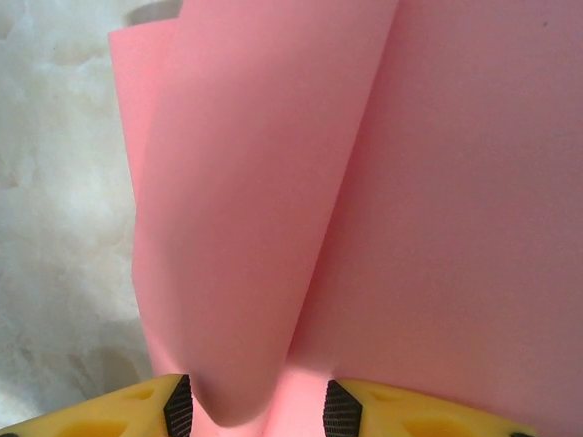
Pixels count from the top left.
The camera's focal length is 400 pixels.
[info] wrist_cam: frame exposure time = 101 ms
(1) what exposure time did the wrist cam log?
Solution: it logged an exposure time of 101 ms.
(2) How much should the end effector move right or left, up or down, and forward or back to get to the paper at x=273, y=200? Answer in a sentence.
Solution: Relative to the gripper's fingertips, the paper at x=273, y=200 is positioned 0.1 inches right, 1.8 inches up and 0.4 inches forward.
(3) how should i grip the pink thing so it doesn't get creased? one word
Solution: gently
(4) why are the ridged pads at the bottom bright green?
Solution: they're not green, the ridged pads are black.
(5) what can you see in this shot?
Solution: pinkish-red paper, marbled surface, yellow gripper fingers
